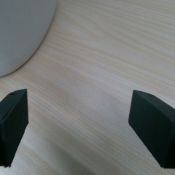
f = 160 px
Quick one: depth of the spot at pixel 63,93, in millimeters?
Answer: 147
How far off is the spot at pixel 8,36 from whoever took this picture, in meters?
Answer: 0.12
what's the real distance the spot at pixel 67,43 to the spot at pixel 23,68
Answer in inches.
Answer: 2
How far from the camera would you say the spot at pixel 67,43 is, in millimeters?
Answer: 178
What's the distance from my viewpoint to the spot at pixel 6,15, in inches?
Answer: 4
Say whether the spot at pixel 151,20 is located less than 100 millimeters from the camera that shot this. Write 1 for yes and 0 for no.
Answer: 0
